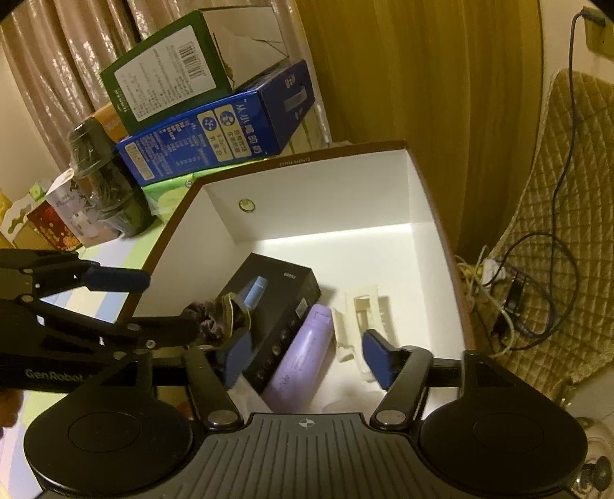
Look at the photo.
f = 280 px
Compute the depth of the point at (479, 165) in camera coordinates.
55.8 cm.
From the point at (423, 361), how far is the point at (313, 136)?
46.7 cm.
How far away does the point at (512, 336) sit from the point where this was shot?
40.9 cm.
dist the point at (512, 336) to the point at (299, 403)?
41.9 cm.
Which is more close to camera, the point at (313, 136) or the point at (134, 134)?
The point at (134, 134).
